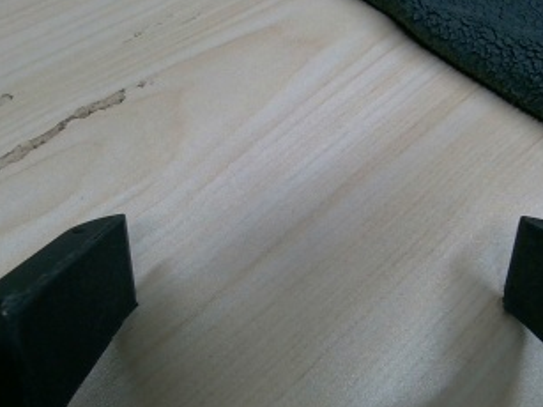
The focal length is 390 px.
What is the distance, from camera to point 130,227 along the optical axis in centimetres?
10.7

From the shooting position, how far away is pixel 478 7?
0.134m

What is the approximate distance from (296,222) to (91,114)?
7.6 cm

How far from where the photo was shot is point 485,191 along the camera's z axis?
109mm

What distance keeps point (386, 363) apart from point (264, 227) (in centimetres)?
4.6

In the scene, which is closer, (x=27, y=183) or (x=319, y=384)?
(x=319, y=384)

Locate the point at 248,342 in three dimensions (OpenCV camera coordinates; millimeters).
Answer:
(-5, 34, 93)

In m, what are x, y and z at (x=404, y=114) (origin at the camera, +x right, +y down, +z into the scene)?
(0.043, -0.029, 0.123)

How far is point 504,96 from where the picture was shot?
124 mm

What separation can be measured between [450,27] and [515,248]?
87 millimetres

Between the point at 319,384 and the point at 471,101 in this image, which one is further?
the point at 471,101

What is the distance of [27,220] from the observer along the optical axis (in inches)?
4.30

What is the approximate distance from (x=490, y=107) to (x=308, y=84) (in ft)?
0.199

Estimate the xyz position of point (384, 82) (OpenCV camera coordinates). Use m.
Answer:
(0.038, -0.041, 0.129)

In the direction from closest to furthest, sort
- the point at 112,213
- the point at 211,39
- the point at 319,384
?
the point at 319,384 → the point at 112,213 → the point at 211,39

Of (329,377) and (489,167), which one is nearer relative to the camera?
(329,377)

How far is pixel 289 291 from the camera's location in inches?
3.88

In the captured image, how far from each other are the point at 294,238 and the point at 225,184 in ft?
0.085

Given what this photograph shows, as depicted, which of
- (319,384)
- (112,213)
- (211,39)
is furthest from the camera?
(211,39)

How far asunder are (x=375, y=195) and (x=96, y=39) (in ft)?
0.375

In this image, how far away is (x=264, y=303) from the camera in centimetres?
9.7

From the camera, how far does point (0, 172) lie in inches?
4.59

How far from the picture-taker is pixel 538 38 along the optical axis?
12.7cm
